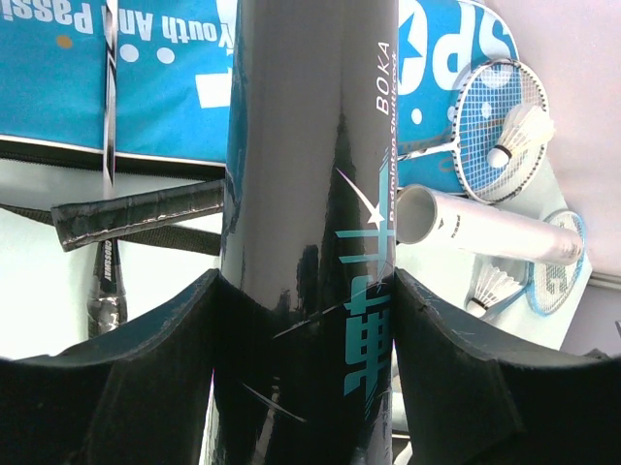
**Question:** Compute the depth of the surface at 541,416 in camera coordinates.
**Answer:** 5.6 centimeters.

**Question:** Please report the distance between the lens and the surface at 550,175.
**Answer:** 67.6 centimeters.

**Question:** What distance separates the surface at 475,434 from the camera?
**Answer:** 7.2 centimeters.

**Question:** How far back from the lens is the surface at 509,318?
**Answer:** 64.8 centimeters.

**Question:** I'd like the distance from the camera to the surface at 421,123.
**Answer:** 44.3 centimeters.

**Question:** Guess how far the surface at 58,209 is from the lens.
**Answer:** 22.8 centimeters.

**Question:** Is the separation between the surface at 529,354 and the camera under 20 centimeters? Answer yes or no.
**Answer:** Yes.

